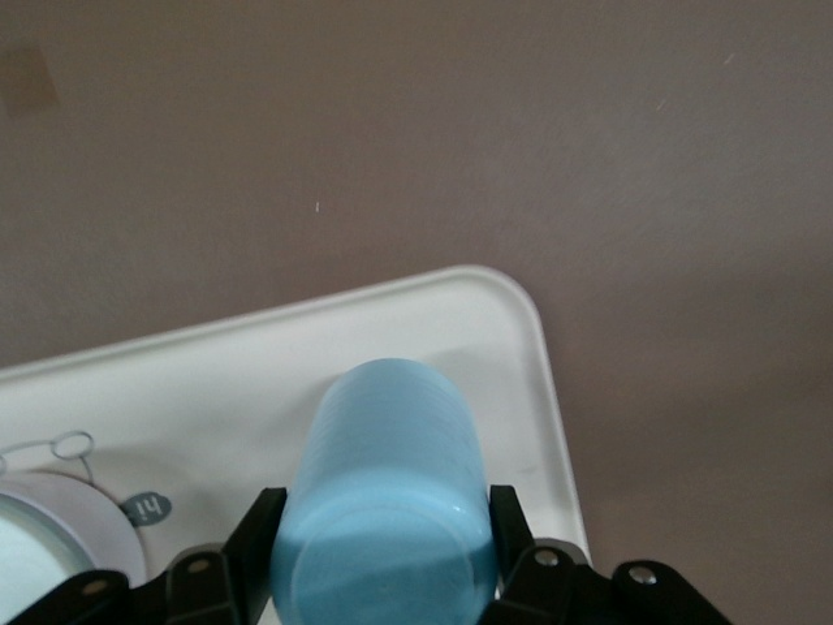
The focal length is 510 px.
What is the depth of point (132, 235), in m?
0.230
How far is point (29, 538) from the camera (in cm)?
18.0
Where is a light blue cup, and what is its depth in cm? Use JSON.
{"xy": [383, 543], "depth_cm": 11.9}
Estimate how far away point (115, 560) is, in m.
0.203
